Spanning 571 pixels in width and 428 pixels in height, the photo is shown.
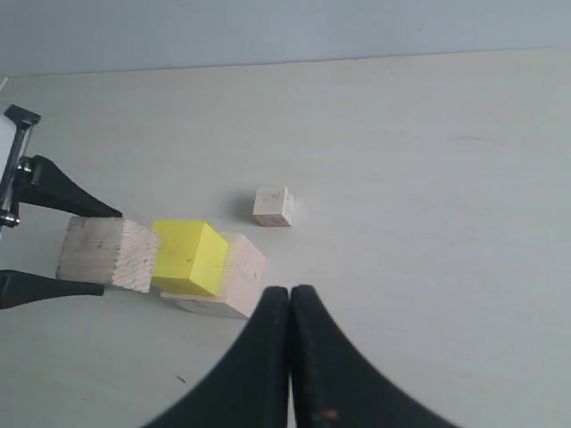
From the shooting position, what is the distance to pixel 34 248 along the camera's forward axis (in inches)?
27.15

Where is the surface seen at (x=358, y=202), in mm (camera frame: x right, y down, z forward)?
(92, 7, 547)

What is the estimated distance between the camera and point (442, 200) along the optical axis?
514mm

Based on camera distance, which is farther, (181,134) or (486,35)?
(181,134)

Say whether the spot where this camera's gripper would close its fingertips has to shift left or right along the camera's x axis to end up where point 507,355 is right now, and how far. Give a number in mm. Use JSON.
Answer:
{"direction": "right", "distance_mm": 210}

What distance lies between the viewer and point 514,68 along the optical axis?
1.863 ft

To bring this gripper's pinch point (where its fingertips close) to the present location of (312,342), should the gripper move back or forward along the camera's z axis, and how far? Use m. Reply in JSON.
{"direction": "back", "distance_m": 0.033}

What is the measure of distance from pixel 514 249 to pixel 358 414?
0.462 m

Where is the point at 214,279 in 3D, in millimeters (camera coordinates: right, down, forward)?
(-71, 84, 451)

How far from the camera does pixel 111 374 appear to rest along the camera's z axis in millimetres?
545

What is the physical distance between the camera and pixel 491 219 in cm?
48.6

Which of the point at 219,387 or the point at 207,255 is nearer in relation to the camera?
the point at 219,387

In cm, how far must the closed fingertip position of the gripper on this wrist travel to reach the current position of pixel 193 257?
31.1

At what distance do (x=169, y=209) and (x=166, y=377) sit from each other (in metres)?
0.230

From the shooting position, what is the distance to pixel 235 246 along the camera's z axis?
48.1cm

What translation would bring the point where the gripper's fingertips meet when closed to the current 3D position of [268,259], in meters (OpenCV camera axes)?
(-0.021, 0.044, 0.430)

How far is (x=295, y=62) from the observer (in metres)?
0.699

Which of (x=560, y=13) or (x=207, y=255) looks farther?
(x=560, y=13)

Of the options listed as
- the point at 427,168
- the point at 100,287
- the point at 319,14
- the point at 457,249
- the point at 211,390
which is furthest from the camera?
the point at 319,14

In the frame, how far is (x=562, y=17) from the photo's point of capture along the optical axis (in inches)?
20.63

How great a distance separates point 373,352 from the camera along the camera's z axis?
0.460m

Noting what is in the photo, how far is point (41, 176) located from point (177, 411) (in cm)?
30.7

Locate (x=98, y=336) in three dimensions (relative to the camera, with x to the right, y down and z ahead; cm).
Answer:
(-24.1, 18.2, 57.7)

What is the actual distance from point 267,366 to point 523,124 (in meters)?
0.545

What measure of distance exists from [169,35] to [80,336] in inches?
18.53

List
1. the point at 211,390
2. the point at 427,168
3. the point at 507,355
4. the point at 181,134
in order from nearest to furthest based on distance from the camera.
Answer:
the point at 211,390 → the point at 507,355 → the point at 427,168 → the point at 181,134
